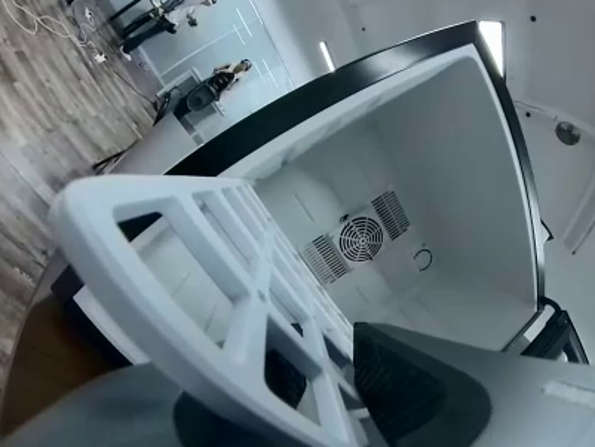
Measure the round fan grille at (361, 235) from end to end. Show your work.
True size ~ 8.4 cm
Opposite edges: (361, 216), (361, 262)
Size in pixels = 262 - 216 = 46 px
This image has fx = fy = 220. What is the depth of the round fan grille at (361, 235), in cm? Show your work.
Distance from the camera = focal length * true size / size in pixels = 220 * 8.4 / 46 = 40.2 cm
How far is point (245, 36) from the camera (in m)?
3.009
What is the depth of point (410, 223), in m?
0.406
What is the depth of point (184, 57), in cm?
280.8
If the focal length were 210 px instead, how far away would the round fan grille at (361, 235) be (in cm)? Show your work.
Distance from the camera = focal length * true size / size in pixels = 210 * 8.4 / 46 = 38.3 cm
